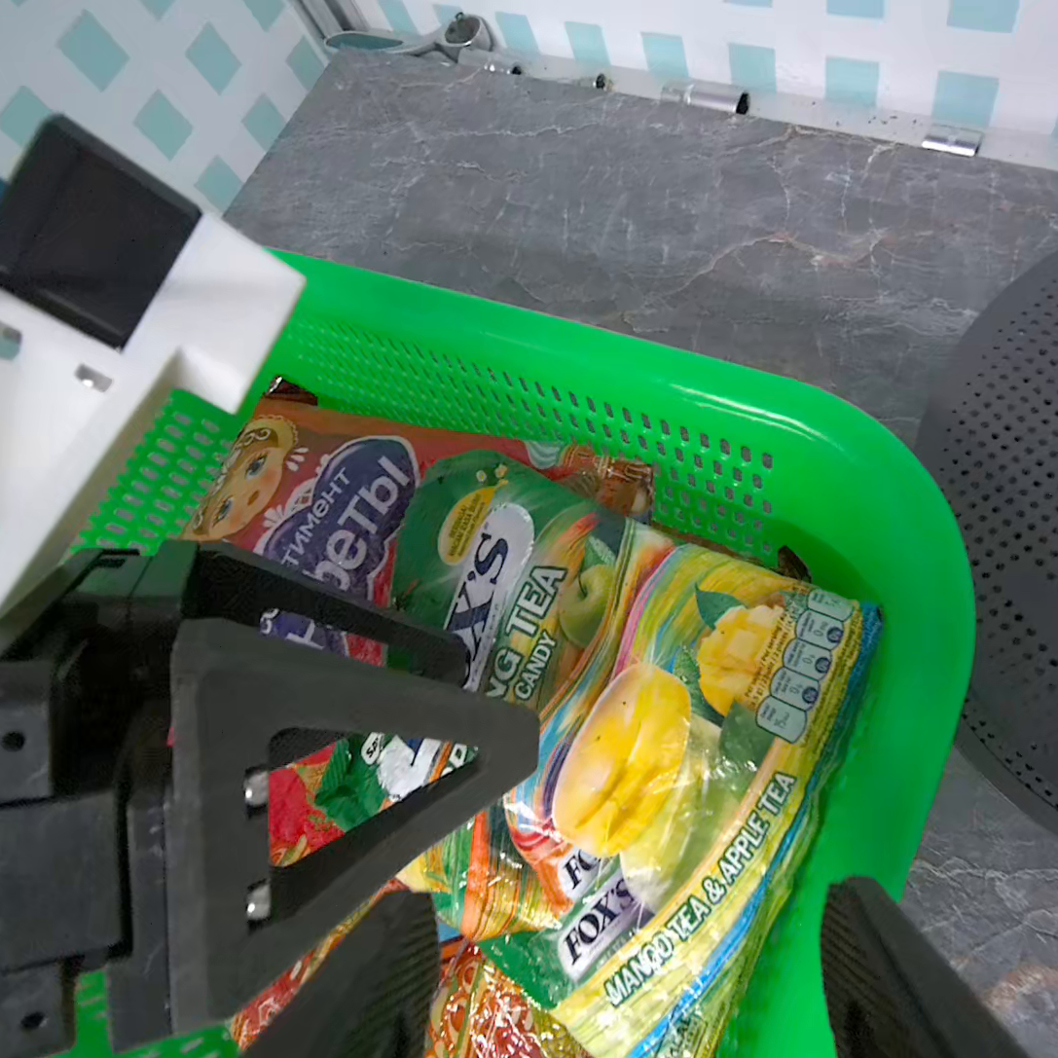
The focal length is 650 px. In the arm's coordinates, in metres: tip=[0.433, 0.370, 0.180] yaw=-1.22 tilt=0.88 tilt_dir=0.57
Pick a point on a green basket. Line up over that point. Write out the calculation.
Green basket: pixel (901, 478)
Where the gripper would land: (711, 907)
Error right in the picture ≈ 0.059 m
Error up in the picture ≈ 0.102 m
Picture right, in the arm's axes = (cos(yaw), sin(yaw)) = (cos(-1.22), sin(-1.22)) = (0.344, -0.939)
Picture up, in the arm's axes = (-sin(yaw), cos(yaw)) = (0.939, 0.344)
Move = error right × picture right + error up × picture up = 0.059 × (0.344, -0.939) + 0.102 × (0.939, 0.344) = (0.116, -0.020) m
New position = tip + move = (0.433, 0.370) + (0.116, -0.020) = (0.549, 0.350) m
Length of the move = √(0.116² + (-0.020)²) = 0.118 m
Already lined up (within 0.02 m)? 0.118 ≥ 0.02, so no
